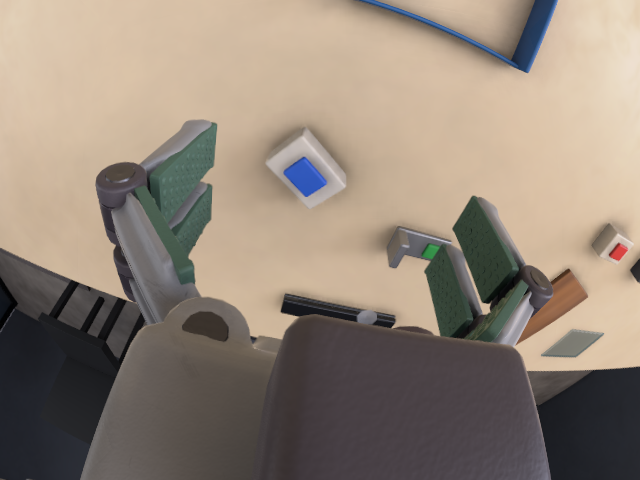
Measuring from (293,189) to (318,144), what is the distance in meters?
0.04

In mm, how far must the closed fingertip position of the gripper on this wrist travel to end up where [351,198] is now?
113

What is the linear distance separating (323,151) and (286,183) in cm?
3.5

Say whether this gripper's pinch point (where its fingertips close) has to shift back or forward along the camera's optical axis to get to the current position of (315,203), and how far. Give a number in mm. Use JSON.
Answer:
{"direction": "forward", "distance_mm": 92}

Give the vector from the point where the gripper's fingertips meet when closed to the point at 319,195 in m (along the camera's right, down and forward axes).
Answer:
(-0.008, -0.017, 0.087)

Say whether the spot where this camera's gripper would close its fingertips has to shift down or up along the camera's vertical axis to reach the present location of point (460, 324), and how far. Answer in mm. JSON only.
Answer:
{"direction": "down", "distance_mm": 50}

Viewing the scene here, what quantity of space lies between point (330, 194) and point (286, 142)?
0.05 meters

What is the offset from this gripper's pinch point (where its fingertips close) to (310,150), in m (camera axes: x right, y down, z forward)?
(-0.014, -0.044, 0.064)

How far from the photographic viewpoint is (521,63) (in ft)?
0.48

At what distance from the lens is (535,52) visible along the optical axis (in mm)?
132

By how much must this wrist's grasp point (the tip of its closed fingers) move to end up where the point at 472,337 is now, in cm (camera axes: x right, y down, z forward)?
(3.4, 4.2, -6.1)

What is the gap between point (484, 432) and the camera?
23mm

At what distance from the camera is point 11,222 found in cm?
29.7

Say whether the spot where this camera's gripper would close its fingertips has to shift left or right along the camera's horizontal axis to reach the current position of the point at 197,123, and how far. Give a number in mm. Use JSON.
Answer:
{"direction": "left", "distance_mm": 54}

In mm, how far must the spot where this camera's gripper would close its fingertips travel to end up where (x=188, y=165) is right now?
65

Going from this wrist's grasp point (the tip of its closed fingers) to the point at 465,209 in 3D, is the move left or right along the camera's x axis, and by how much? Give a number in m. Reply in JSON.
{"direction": "right", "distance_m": 0.058}

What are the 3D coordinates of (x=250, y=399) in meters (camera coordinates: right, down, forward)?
(-0.010, 0.024, 0.041)

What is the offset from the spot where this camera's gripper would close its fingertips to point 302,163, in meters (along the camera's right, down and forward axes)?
(-0.019, -0.035, 0.065)

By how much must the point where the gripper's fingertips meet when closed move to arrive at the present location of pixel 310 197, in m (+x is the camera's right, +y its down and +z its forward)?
(-0.014, -0.016, 0.089)

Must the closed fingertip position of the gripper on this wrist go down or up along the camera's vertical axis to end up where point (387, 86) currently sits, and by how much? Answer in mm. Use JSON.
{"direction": "up", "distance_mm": 86}
